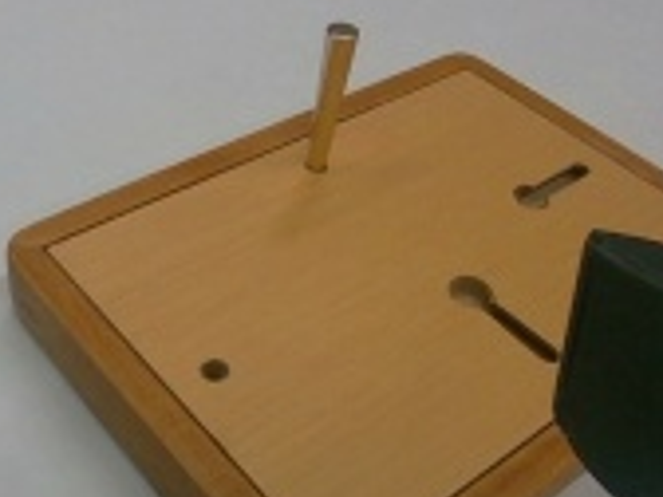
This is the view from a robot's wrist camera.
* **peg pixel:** (329, 96)
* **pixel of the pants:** not visible
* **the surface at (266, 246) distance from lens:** 8.8 in
